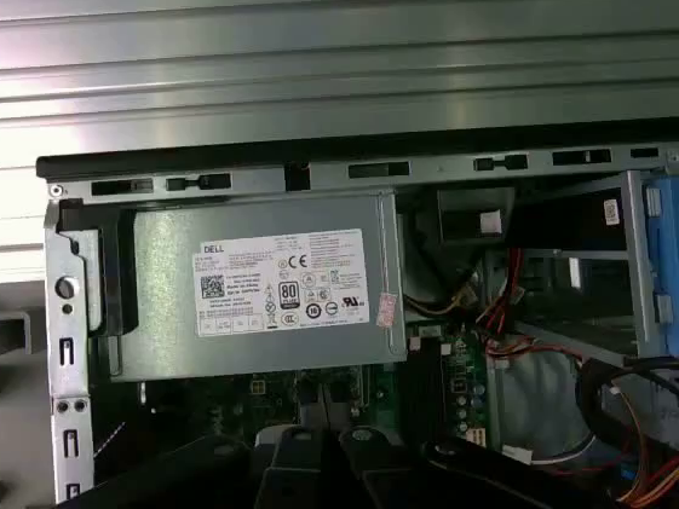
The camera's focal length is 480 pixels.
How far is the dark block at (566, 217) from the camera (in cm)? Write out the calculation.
Physical size ≈ 2.9 cm
Edges: (566, 198), (566, 249)
Size in the image = 249 - 198 = 51 px
Distance = focal length · physical size / size in the image = 480 · 2.9 / 51 = 27.3 cm
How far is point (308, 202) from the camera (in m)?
0.21
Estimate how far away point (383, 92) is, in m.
0.38
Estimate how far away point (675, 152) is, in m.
0.21
